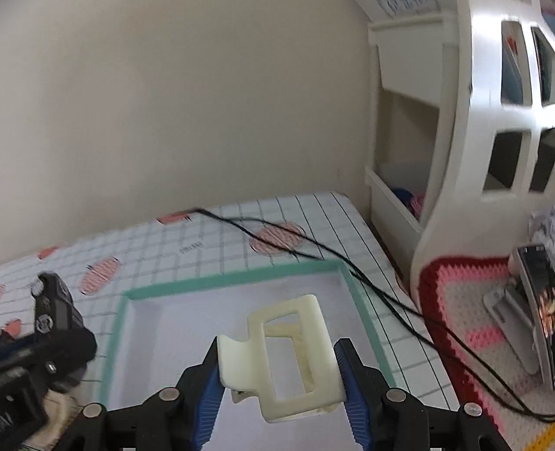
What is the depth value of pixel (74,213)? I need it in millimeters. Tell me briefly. The camera is separated from pixel (74,213) by 444 millimeters.
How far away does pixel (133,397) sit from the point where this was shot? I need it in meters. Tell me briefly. Seen from the camera, pixel (133,397) lies at a depth of 0.186 meters.
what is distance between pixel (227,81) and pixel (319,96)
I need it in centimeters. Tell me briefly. Going straight from pixel (227,81) to pixel (319,96) covers 15.1 centimeters.
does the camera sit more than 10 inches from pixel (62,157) yes
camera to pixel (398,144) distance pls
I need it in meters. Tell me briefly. The z-distance from the camera to pixel (398,144) is 0.469 meters.
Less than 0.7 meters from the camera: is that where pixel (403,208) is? yes
